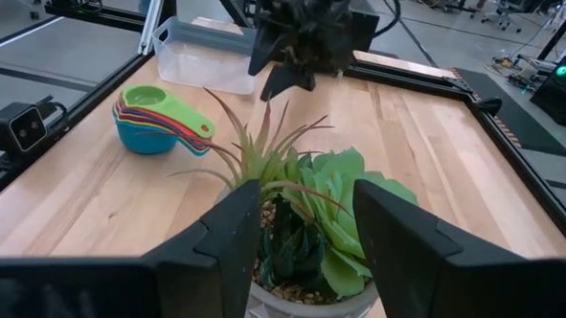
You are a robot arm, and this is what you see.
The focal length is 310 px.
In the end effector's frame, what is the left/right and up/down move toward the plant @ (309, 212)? Move the gripper 0.6 cm to the right and 4.3 cm down.
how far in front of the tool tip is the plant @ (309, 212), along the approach Estimated 5.8 cm.
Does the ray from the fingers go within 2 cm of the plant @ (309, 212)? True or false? false
